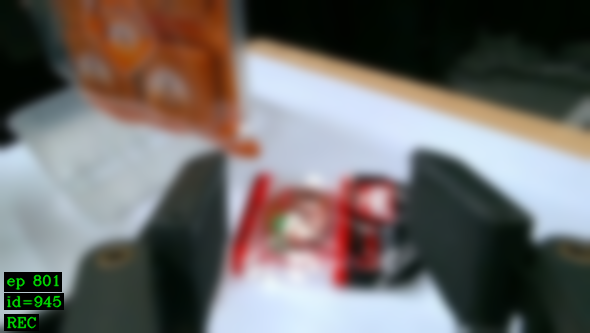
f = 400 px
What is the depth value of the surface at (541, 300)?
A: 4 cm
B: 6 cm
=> B
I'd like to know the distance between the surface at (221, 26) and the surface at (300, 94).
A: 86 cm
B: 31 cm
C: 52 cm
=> B
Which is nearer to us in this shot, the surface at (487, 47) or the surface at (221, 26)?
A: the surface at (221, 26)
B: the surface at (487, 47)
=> A
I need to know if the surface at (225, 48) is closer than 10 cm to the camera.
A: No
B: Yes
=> A
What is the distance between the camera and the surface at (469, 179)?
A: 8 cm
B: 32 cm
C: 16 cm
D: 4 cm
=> A
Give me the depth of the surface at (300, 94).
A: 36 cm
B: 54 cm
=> B
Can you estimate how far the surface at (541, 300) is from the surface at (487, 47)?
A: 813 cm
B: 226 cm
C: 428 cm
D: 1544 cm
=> B
